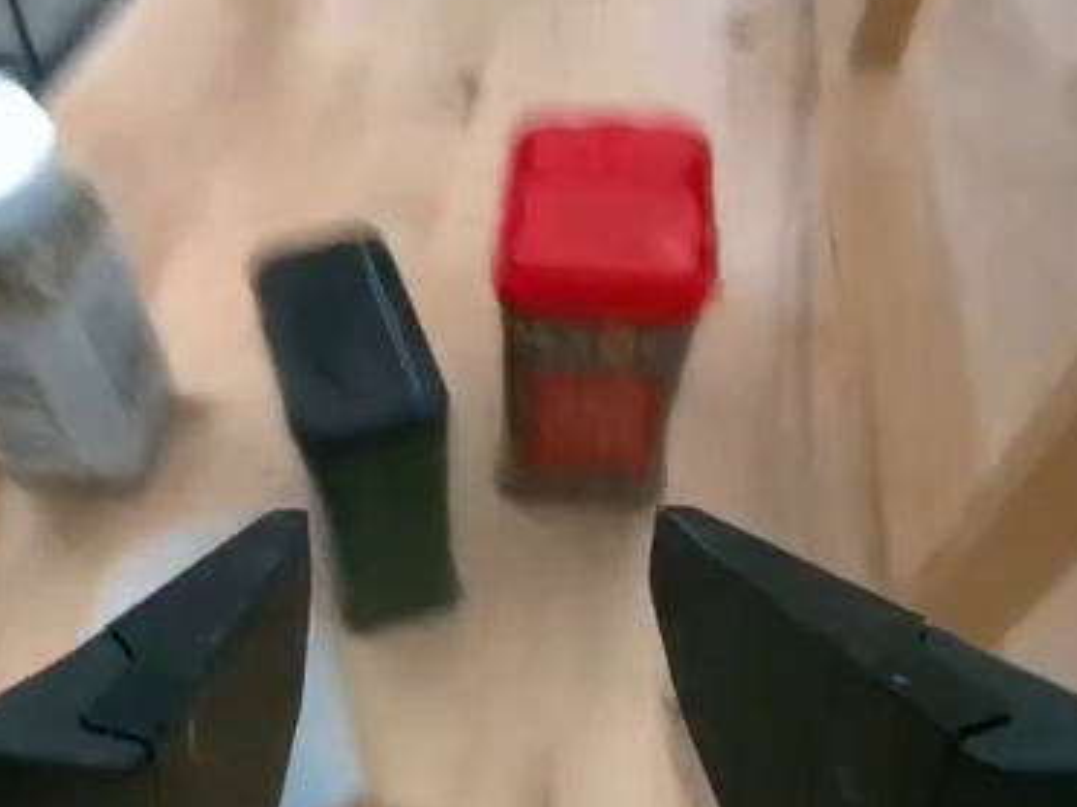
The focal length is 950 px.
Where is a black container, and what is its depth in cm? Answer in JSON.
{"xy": [352, 358], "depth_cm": 16.0}
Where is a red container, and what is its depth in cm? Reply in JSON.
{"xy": [605, 274], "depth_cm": 19.7}
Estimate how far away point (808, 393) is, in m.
0.273
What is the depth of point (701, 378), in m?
0.280
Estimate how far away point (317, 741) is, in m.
0.218
